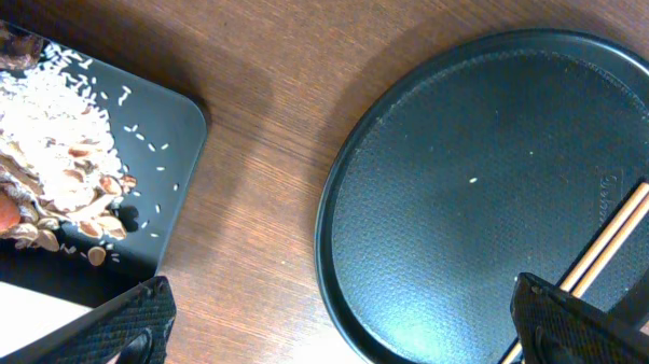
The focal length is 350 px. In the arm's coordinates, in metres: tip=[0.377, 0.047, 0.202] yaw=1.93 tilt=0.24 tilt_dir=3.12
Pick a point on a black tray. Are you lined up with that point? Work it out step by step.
Black tray: pixel (499, 152)
Where the gripper would land: (323, 152)
Gap right in the picture ~ 0.159 m
Gap up in the picture ~ -0.001 m
Picture right, in the arm's axes = (cos(yaw), sin(yaw)) = (cos(1.93), sin(1.93)) = (-0.352, 0.936)
Picture up, in the arm's axes = (-sin(yaw), cos(yaw)) = (-0.936, -0.352)
Move = gap right * picture right + gap up * picture up = 0.159 * (-0.352, 0.936) + (-0.001) * (-0.936, -0.352) = (-0.055, 0.149) m
Goal = tip + move = (0.377, 0.047) + (-0.055, 0.149) = (0.322, 0.196) m
Length of the move = sqrt((-0.055)**2 + 0.149**2) = 0.159 m
Lined up (within 0.02 m)? 0.159 >= 0.02, so no
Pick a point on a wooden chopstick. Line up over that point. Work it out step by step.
Wooden chopstick: pixel (636, 208)
Where the gripper would land: (323, 152)
Gap right in the picture ~ 0.307 m
Gap up in the picture ~ -0.058 m
Picture right, in the arm's axes = (cos(yaw), sin(yaw)) = (cos(1.93), sin(1.93)) = (-0.352, 0.936)
Picture up, in the arm's axes = (-sin(yaw), cos(yaw)) = (-0.936, -0.352)
Move = gap right * picture right + gap up * picture up = 0.307 * (-0.352, 0.936) + (-0.058) * (-0.936, -0.352) = (-0.054, 0.308) m
Goal = tip + move = (0.377, 0.047) + (-0.054, 0.308) = (0.323, 0.355) m
Length of the move = sqrt((-0.054)**2 + 0.308**2) = 0.313 m
Lined up already (within 0.02 m)? 0.313 >= 0.02, so no
